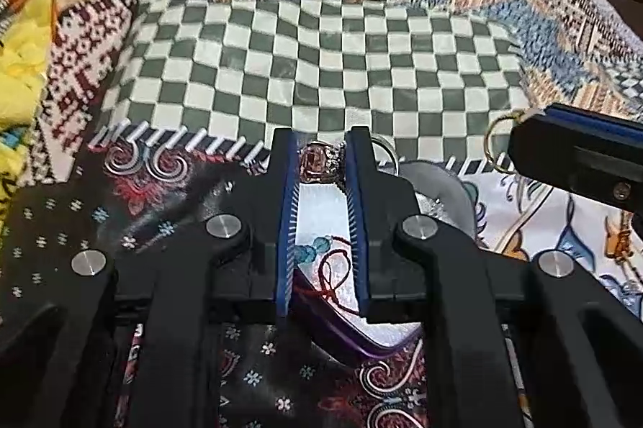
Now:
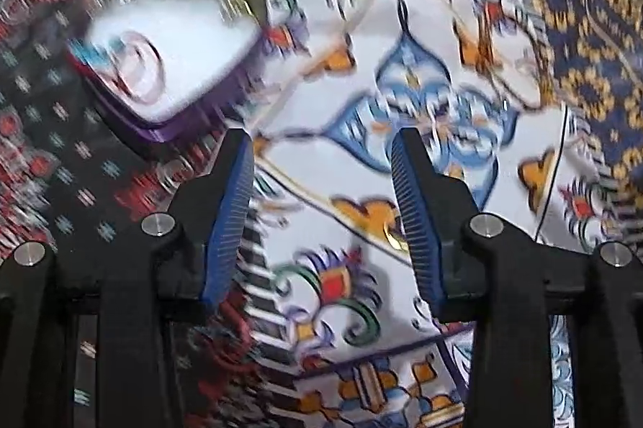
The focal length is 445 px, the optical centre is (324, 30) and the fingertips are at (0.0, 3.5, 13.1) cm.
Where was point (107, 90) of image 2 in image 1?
[321, 301]
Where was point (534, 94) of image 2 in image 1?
out of view
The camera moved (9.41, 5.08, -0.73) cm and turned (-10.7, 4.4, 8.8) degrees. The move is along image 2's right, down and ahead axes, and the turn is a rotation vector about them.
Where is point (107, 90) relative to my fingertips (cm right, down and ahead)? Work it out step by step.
Match in image 1: (321, 301)
Lens distortion: too large to triangulate
Estimated depth ≈ 16.3 cm
Right of the camera ≈ -8.8 cm
Down from the camera ≈ 2.4 cm
Offset = (right, down, depth) − fingertips = (-8.8, 2.4, 16.3) − (0.0, 3.5, 13.1) = (-8.8, -1.1, 3.2) cm
Would the fingertips close on that exact spot? no
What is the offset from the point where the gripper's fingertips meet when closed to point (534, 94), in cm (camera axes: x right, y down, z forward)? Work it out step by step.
Match in image 1: out of view, so can't triangulate
Estimated depth ≈ 25.0 cm
Right of the camera ≈ 12.9 cm
Down from the camera ≈ 3.9 cm
Offset = (right, down, depth) − fingertips = (12.9, 3.9, 25.0) − (0.0, 3.5, 13.1) = (12.9, 0.4, 11.9) cm
Would the fingertips close on that exact spot? no
